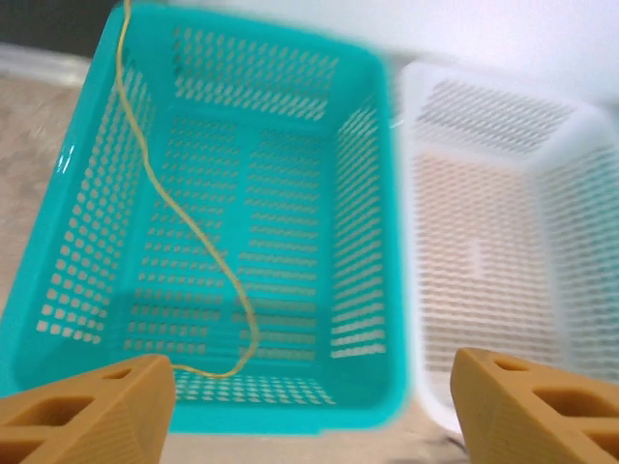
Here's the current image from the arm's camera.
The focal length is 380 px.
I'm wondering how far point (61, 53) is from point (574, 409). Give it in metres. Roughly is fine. Roughly 0.54 metres in a straight line.
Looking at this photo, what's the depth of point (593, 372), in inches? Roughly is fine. Looks like 15 inches.
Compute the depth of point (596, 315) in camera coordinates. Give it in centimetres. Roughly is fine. Approximately 38 centimetres.
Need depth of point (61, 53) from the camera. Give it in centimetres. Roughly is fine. Around 42 centimetres.
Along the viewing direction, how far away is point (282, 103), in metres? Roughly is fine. Somewhere near 0.43 metres.
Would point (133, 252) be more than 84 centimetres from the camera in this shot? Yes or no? No.
